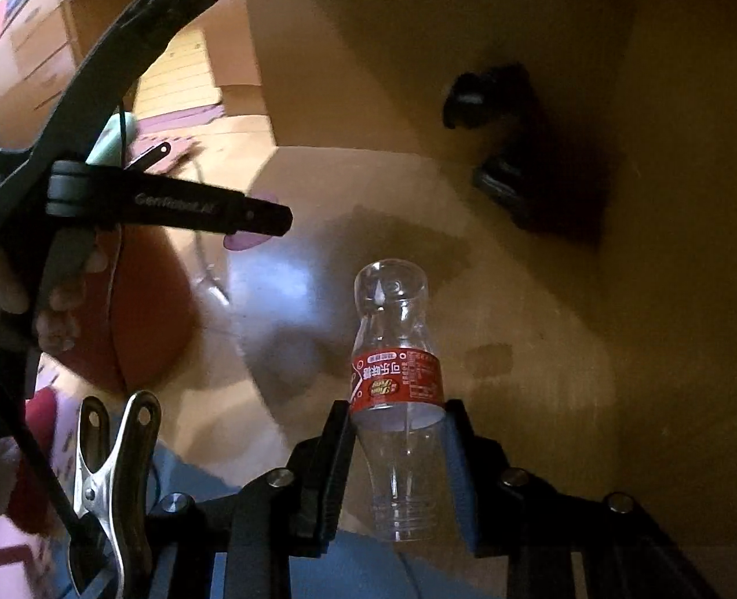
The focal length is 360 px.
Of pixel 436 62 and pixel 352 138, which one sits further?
pixel 352 138

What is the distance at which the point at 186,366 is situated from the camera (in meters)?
0.386

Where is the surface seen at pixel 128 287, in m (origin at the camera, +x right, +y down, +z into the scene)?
(-0.216, -0.013, 0.265)

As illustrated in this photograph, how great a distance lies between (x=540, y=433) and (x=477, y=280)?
136mm

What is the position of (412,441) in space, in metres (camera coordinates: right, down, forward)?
(0.013, 0.045, 0.105)

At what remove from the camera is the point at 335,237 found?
327 millimetres

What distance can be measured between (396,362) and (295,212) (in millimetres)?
275

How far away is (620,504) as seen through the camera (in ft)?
0.187

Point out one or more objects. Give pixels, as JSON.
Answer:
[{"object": "clear plastic bottle", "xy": [397, 388]}]

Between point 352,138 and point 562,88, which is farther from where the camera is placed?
point 352,138

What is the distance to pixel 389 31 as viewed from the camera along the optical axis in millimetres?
271

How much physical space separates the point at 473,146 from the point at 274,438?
14.55 inches

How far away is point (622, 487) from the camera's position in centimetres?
16.1

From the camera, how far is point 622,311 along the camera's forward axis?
0.222 metres

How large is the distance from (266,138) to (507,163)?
0.603m

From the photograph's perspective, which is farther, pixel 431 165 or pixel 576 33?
pixel 431 165

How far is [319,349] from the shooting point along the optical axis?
26.0cm

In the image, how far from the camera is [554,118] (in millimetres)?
266
